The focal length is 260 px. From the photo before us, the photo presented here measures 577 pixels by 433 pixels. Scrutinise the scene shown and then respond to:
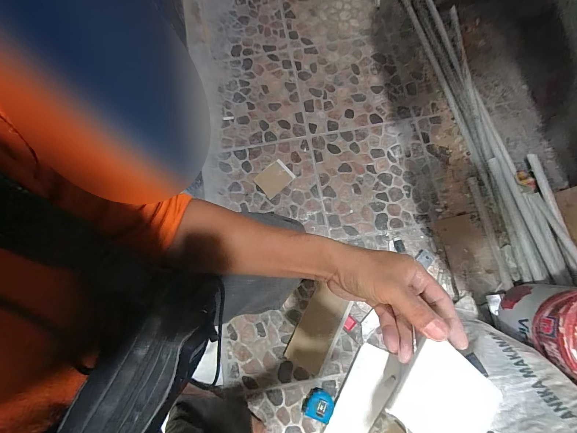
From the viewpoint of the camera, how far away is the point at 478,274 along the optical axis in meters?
0.671

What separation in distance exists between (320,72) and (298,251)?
77.0 cm

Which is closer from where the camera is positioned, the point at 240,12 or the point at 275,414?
the point at 275,414

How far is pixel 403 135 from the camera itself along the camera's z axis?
2.632 ft

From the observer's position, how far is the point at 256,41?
0.881 meters

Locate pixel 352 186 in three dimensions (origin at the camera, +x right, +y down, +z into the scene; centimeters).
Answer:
(18.6, -8.8, 76.6)

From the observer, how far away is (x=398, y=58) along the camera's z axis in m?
0.875

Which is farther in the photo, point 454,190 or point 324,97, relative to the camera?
point 324,97

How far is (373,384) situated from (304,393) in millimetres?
172

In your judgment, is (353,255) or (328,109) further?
(328,109)

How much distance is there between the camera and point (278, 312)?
0.695 meters

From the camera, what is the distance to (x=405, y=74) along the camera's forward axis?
0.856 m

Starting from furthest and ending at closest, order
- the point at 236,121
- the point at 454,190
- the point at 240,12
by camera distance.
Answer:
1. the point at 240,12
2. the point at 236,121
3. the point at 454,190

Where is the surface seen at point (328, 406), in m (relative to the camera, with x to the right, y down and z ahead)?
(0.094, 0.446, 0.614)

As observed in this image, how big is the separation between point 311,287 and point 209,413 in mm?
348

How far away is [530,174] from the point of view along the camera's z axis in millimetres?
678

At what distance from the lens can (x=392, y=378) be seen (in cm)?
62.3

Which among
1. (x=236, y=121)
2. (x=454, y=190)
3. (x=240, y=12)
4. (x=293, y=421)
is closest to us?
(x=293, y=421)

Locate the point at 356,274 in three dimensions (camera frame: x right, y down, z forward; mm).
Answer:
(71, 61, 275)

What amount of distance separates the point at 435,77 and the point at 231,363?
41.49 inches

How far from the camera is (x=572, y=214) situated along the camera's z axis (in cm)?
64.3

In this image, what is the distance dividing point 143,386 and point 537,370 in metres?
0.582

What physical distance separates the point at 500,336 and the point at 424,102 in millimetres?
672
